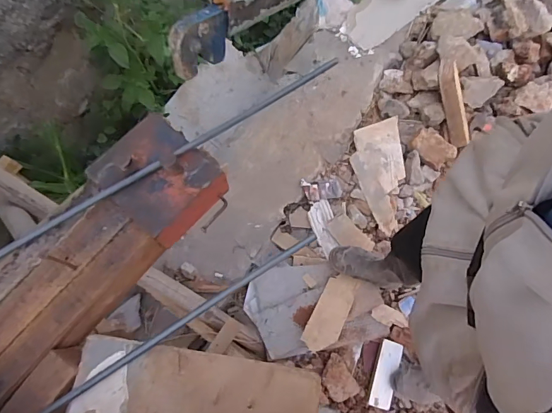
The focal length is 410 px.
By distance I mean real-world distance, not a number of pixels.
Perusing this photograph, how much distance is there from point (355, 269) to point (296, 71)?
0.787 m

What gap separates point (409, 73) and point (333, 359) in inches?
41.83

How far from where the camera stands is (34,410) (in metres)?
0.342

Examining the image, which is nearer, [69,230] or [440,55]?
[69,230]

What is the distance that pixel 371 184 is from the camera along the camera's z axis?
4.681 ft

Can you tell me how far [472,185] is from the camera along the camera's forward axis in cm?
45.3

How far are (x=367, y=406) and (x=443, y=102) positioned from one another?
1.062m

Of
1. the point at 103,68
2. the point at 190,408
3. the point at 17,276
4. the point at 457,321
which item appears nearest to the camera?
the point at 190,408

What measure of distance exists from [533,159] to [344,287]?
1.043 m

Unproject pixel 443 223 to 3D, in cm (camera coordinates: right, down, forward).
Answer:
(19.1, 2.0, 46.4)

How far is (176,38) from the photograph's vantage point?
27.9 centimetres

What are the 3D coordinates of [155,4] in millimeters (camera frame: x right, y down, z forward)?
(-473, -795, 1628)

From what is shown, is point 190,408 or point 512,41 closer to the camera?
point 190,408

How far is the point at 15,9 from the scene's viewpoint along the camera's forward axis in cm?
131.0

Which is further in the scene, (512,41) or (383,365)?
(512,41)

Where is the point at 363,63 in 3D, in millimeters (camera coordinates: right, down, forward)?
(329, -538, 1544)

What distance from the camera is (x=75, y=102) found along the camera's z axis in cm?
168.4

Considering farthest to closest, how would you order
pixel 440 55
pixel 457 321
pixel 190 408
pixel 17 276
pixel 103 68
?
pixel 103 68
pixel 440 55
pixel 457 321
pixel 17 276
pixel 190 408

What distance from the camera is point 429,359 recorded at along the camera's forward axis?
1.517ft

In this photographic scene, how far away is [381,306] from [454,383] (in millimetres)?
913

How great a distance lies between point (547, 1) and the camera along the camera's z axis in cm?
164.5

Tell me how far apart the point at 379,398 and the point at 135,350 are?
1.107 meters

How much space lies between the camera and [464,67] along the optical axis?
4.721 ft
